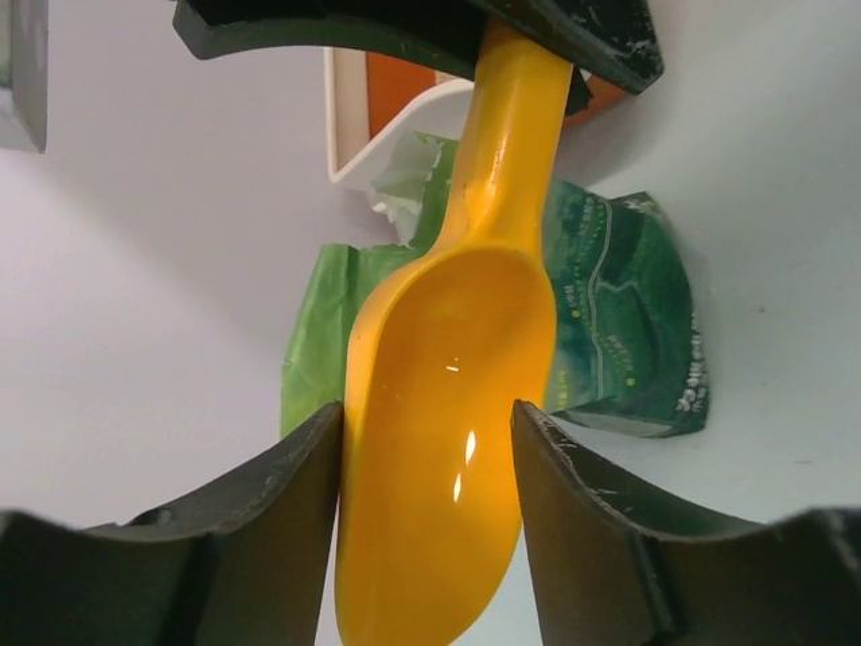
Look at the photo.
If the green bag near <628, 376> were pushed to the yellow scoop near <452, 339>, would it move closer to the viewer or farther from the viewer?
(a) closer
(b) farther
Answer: a
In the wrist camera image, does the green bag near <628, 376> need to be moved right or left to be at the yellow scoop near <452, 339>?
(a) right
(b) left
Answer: b
